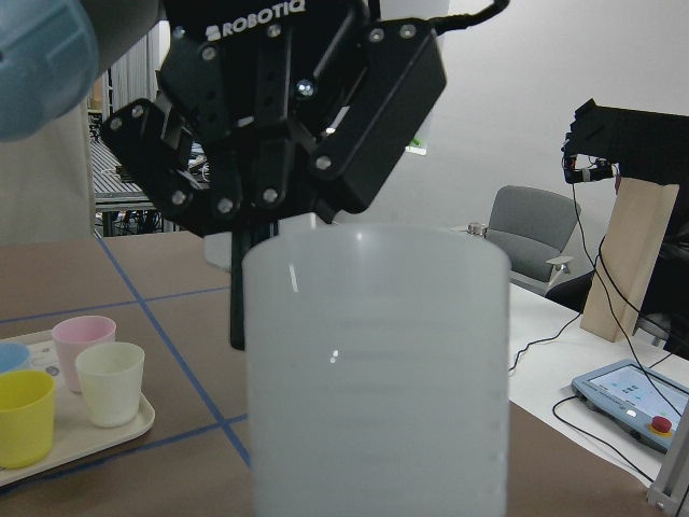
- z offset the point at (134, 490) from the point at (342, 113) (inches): 13.6
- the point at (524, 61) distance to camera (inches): 107.0
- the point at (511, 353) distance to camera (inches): 44.1
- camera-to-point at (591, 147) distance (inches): 48.6
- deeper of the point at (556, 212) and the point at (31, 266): point at (556, 212)
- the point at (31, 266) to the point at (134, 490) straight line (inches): 28.0
